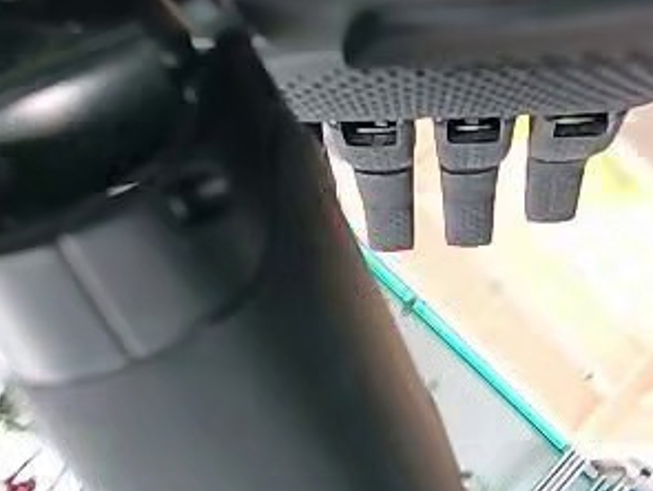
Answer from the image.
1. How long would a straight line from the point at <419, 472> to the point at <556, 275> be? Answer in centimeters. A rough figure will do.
~68 cm
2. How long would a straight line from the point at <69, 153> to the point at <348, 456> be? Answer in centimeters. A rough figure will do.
~4 cm
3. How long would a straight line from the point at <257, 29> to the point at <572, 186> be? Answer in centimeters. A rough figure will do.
~12 cm
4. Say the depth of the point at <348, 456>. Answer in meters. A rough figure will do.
About 0.07 m.
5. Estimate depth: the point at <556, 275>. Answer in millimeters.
Estimated at 709 mm.
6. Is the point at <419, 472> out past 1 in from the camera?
Yes
